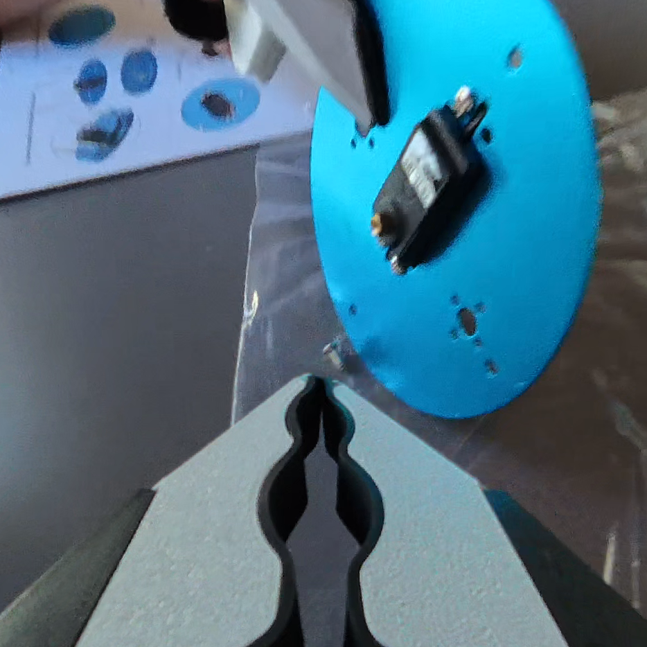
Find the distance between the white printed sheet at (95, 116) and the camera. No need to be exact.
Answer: 32 centimeters
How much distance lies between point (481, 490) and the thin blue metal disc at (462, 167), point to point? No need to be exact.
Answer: 8 centimeters
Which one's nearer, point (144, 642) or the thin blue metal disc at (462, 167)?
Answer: point (144, 642)
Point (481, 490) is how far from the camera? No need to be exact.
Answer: 9 centimeters
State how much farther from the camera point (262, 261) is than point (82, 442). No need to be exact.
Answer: 4 centimeters
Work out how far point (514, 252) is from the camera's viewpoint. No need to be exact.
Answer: 14 centimeters
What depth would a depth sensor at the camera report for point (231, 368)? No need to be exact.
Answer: 22 centimeters
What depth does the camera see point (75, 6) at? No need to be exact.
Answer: 38 centimeters
